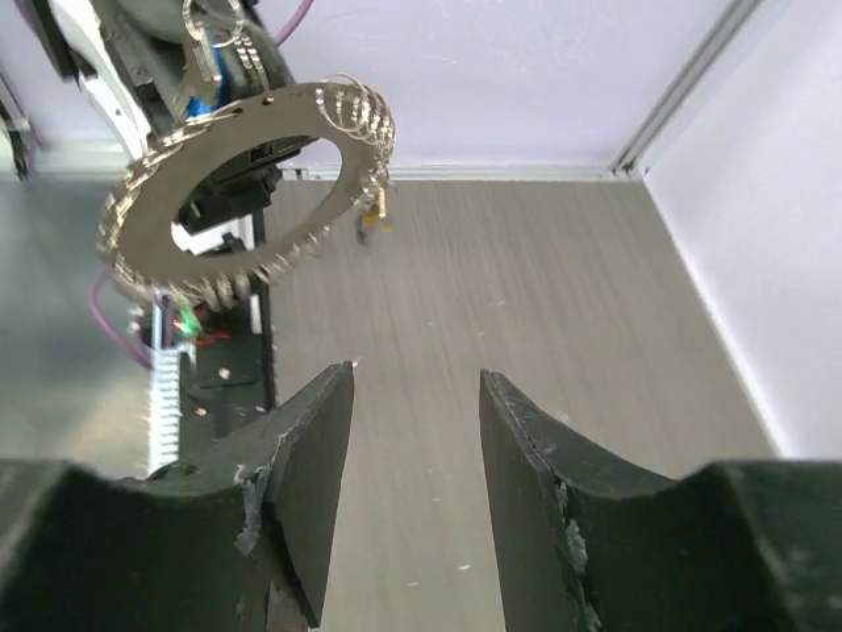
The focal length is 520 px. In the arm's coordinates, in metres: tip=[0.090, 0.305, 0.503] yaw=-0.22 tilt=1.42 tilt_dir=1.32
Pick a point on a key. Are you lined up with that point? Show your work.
Key: at (200, 84)
Where the gripper would land if lowered vertically: (321, 559)
Gap right in the picture ≈ -0.084 m
Gap up in the picture ≈ 0.110 m
Picture right, in the arm's axes = (cos(yaw), sin(yaw)) = (cos(-0.22), sin(-0.22)) = (0.976, -0.218)
Picture up, in the arm's axes = (-sin(yaw), cos(yaw)) = (0.218, 0.976)
Move = gap right × picture right + gap up × picture up = -0.084 × (0.976, -0.218) + 0.110 × (0.218, 0.976) = (-0.058, 0.126) m
New position = tip + move = (0.090, 0.305) + (-0.058, 0.126) = (0.032, 0.431) m
Length of the move = √((-0.058)² + 0.126²) = 0.139 m
Lined up (within 0.02 m)? 0.139 ≥ 0.02, so no
